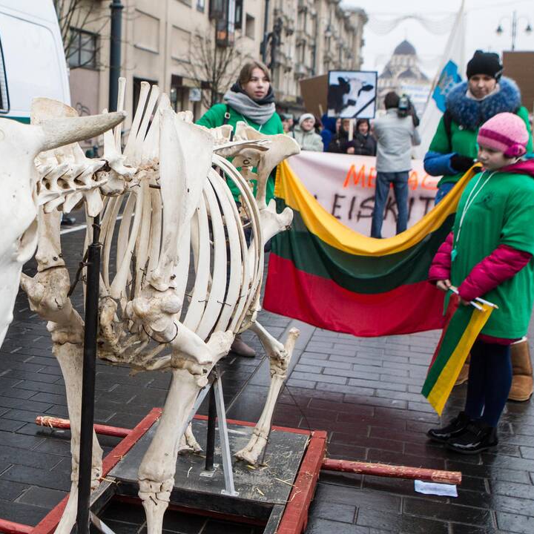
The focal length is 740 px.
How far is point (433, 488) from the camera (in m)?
4.215
